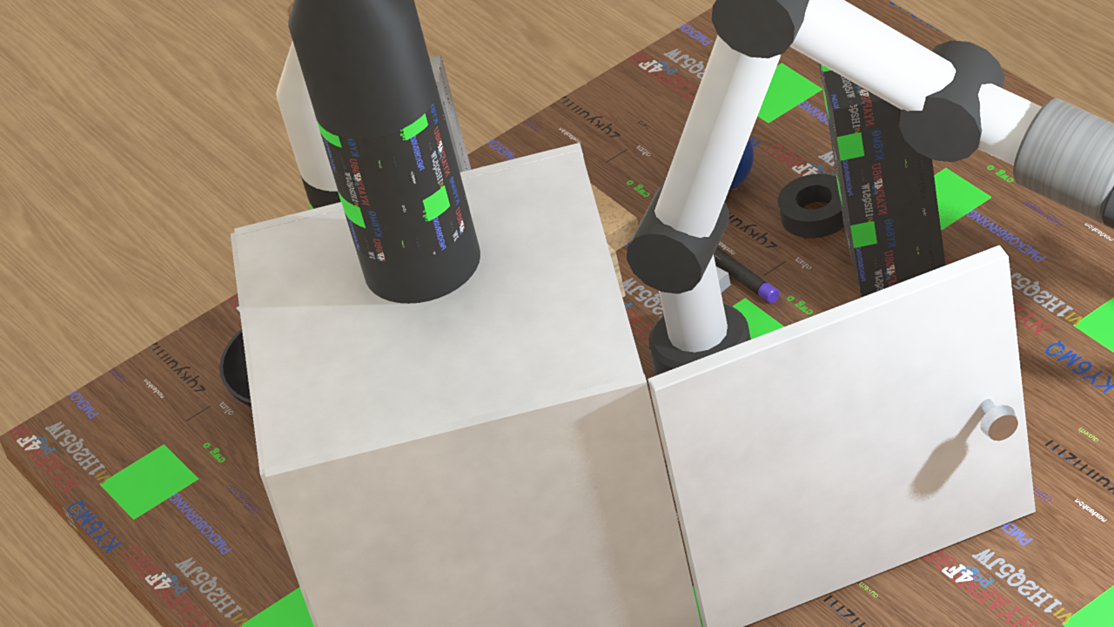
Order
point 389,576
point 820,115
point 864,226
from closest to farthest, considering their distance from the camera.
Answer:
point 389,576 < point 864,226 < point 820,115

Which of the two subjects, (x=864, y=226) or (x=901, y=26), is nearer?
(x=864, y=226)

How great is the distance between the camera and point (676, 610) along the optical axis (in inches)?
85.93

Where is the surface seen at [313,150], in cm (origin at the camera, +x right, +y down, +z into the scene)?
(-19.9, -13.3, 240.3)

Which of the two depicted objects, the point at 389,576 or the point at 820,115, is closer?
the point at 389,576

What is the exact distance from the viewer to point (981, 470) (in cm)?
218.3

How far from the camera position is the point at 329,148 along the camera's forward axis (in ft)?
6.776

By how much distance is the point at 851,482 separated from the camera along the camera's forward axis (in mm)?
2144

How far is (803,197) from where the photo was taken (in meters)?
2.540

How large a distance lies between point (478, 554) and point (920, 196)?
517mm

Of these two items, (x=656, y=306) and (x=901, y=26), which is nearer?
(x=656, y=306)

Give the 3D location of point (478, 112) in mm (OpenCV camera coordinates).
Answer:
(-103, -262, 3843)

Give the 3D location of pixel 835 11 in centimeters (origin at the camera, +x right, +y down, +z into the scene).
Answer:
(20.1, -21.8, 213.0)

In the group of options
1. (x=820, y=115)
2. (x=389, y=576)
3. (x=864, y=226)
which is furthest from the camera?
(x=820, y=115)

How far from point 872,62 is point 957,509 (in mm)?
341

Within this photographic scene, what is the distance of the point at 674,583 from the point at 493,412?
22.3 cm

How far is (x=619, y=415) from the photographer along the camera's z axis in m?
2.047

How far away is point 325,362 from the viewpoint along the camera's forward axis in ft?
6.914

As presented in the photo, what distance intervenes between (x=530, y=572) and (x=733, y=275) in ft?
1.475

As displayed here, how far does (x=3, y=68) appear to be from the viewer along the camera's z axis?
411.8 cm

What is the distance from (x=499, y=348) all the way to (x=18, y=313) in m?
1.746

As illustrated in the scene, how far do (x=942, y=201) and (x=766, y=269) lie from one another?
165 mm

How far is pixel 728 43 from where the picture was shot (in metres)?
2.126
